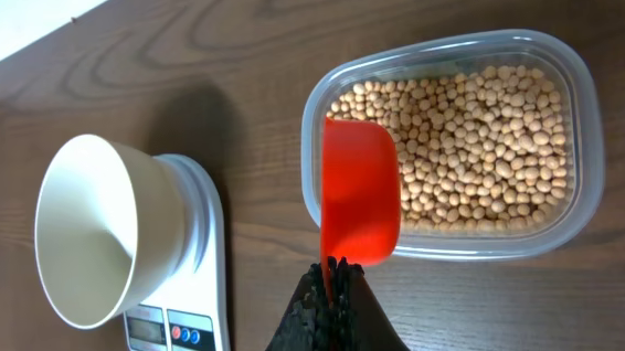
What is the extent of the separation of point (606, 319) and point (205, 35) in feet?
1.39

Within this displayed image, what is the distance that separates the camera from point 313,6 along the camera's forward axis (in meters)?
0.33

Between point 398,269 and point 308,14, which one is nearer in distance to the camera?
point 398,269

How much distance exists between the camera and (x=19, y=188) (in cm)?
62.1

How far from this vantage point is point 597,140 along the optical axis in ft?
0.53

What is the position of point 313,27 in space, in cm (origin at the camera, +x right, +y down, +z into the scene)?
(0.1, -13.6, 32.6)

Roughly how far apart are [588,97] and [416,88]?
0.285ft

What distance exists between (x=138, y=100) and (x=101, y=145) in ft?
0.52

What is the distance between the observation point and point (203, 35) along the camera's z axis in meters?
0.40

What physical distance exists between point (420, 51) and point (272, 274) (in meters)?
0.23

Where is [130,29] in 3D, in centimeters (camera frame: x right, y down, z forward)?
(-23.9, -19.3, 47.3)

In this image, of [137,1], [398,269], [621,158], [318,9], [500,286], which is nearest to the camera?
[621,158]

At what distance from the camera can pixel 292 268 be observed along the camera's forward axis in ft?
1.07

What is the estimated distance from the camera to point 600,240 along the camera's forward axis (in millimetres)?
212

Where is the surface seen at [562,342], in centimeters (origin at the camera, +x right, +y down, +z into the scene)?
(15.6, 10.5, 21.9)

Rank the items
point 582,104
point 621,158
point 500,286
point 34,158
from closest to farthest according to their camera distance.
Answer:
point 582,104 < point 621,158 < point 500,286 < point 34,158

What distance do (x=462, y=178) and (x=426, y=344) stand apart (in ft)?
0.45

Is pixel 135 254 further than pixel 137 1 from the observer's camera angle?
No

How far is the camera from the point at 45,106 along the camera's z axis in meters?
0.59

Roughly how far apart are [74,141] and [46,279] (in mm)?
138

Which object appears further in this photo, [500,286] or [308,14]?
[308,14]

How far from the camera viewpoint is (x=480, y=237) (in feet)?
0.63

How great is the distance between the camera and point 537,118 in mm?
185
